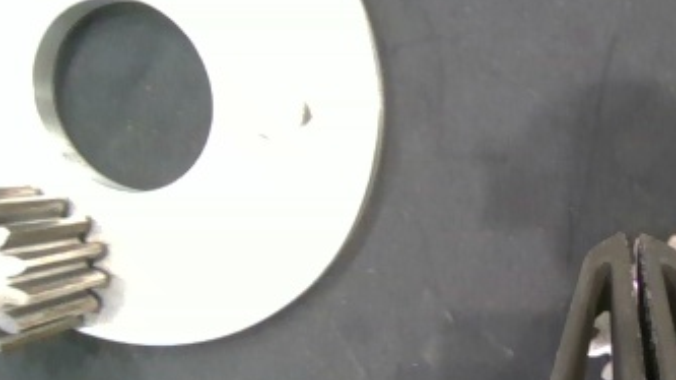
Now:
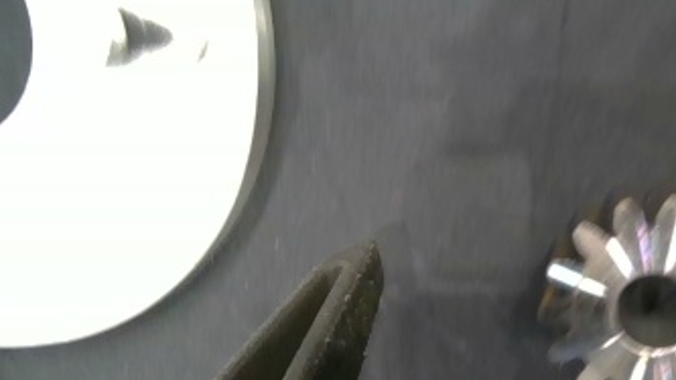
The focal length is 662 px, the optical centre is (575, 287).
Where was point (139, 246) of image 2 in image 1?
[268, 268]
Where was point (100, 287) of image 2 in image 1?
[234, 299]
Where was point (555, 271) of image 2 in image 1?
hidden
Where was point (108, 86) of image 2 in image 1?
[262, 149]
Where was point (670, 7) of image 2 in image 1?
[675, 102]
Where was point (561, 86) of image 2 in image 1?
[594, 156]
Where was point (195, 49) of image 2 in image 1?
[330, 124]
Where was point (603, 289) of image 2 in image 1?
hidden
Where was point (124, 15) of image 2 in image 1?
[302, 101]
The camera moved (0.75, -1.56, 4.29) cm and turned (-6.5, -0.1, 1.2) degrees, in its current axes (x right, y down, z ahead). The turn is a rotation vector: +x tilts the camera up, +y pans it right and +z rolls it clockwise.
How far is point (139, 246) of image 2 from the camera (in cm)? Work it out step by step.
Match in image 1: (268, 268)
Lens distortion: small
Without the rotation = (268, 268) rotated by (6.5, 0.1, -1.2) degrees = (265, 199)
Shift in x = 265 - 139 = 126 px
Pixels from centre = 265 - 575 = -310 px
Depth = (focal length * move right - pixels from centre * move ahead) / shift = (662 * 0.75 - (-310) * 4.29) / 126 = (496.5 - (-1329.9)) / 126 = 1826.4 / 126 = 14.5 cm
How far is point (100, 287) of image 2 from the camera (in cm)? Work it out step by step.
Match in image 1: (234, 299)
Lens distortion: small
Without the rotation = (234, 299) rotated by (6.5, 0.1, -1.2) degrees = (234, 231)
Shift in x = 234 - 100 = 134 px
Pixels from centre = 234 - 575 = -341 px
Depth = (focal length * move right - pixels from centre * move ahead) / shift = (662 * 0.75 - (-341) * 4.29) / 134 = (496.5 - (-1462.89)) / 134 = 1959.39 / 134 = 14.6 cm
